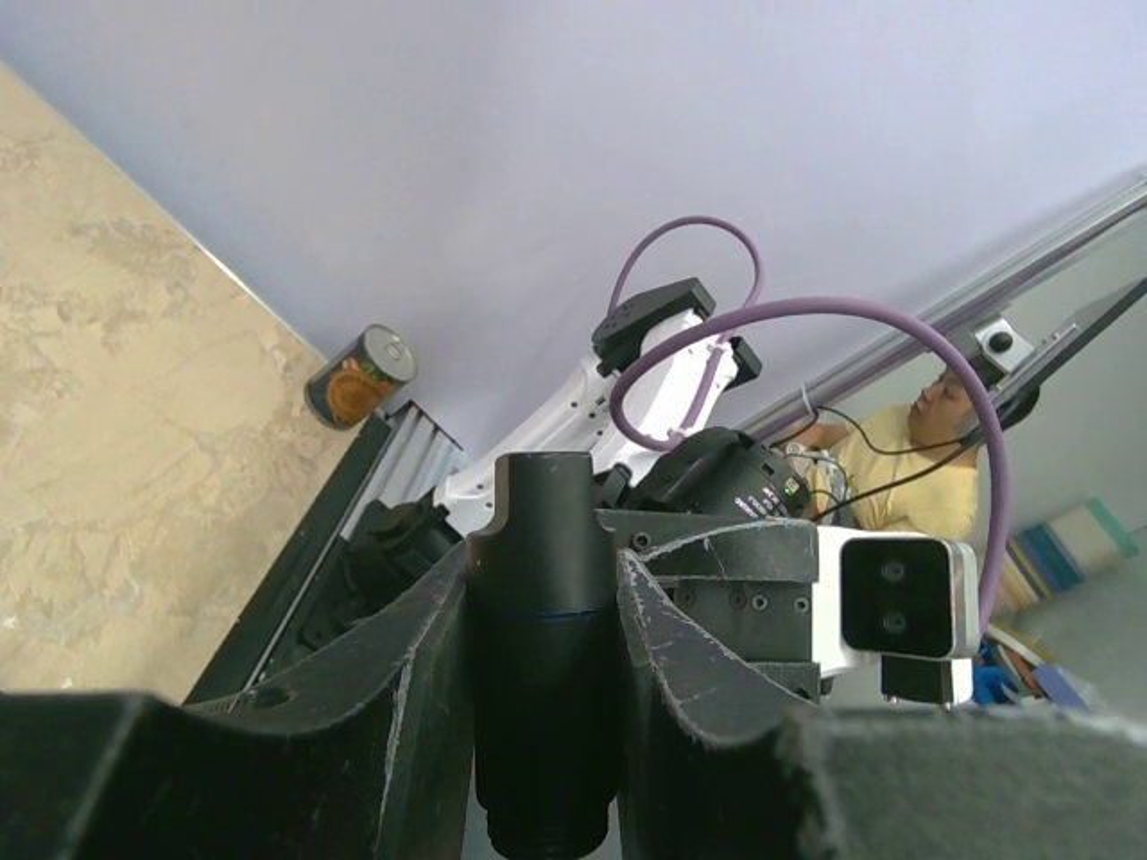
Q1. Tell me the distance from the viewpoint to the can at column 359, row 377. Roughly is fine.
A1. 75 cm.

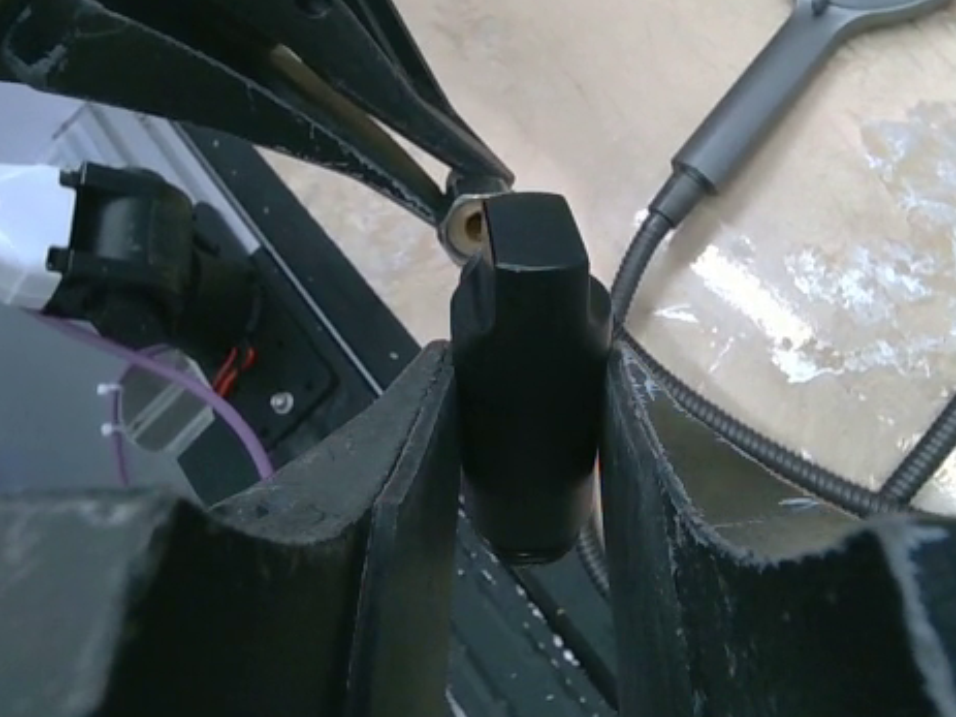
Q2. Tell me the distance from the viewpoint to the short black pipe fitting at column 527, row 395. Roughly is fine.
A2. 12 cm.

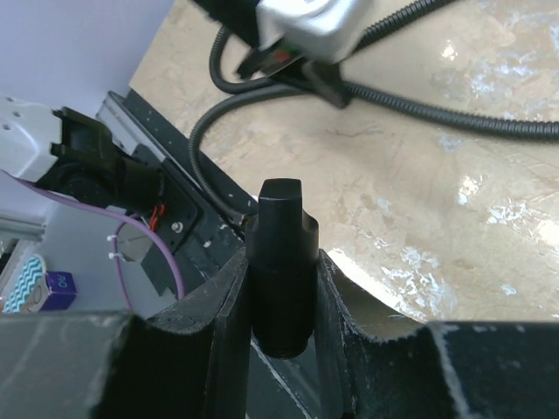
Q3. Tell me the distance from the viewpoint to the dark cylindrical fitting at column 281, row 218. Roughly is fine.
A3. 11 cm.

